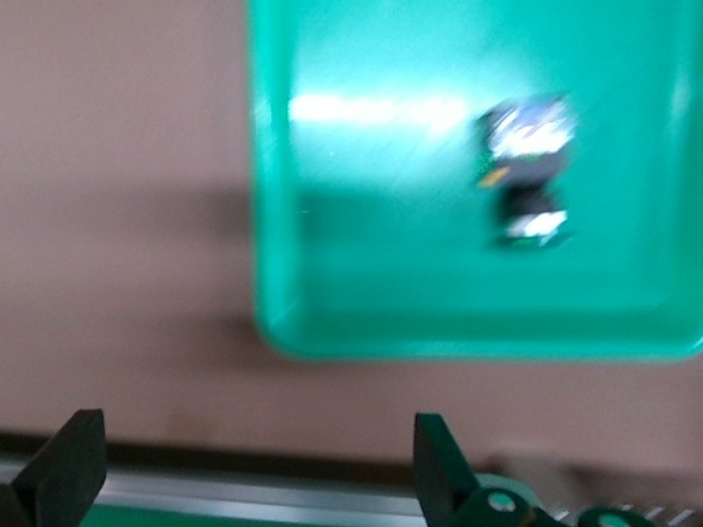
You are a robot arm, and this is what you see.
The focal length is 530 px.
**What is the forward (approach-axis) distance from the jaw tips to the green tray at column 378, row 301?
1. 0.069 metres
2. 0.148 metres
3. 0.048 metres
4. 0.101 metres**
2

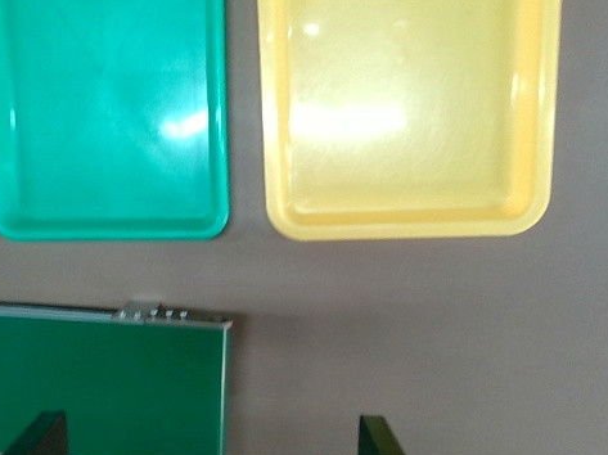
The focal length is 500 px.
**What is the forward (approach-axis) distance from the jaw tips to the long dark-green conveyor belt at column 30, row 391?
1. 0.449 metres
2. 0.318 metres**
2

